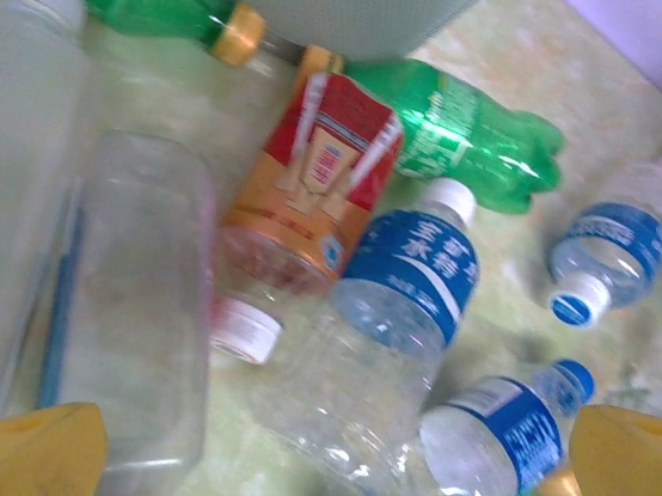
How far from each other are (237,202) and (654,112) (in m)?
0.50

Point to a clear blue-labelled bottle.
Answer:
[397,312]

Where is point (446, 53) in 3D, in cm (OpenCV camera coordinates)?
(8.7, -14.6, 35.2)

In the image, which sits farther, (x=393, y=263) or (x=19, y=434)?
(x=393, y=263)

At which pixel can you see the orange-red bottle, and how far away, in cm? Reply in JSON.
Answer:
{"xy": [307, 193], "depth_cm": 19.6}

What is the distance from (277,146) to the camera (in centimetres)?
20.3

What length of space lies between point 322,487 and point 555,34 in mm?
435

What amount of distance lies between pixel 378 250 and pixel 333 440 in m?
0.09

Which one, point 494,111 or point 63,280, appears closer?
point 63,280

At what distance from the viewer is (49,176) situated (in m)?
0.15

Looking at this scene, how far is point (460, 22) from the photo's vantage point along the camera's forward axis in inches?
14.54

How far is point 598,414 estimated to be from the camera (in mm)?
83

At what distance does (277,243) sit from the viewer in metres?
0.19

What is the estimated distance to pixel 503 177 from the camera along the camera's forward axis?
0.27 meters

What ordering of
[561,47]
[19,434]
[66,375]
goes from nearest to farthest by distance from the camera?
[19,434]
[66,375]
[561,47]

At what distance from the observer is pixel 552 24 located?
0.44m

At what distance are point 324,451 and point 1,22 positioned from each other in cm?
19.1

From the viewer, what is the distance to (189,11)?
21.7cm

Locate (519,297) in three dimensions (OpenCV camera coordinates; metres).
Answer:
(0.131, 0.034, 0.325)
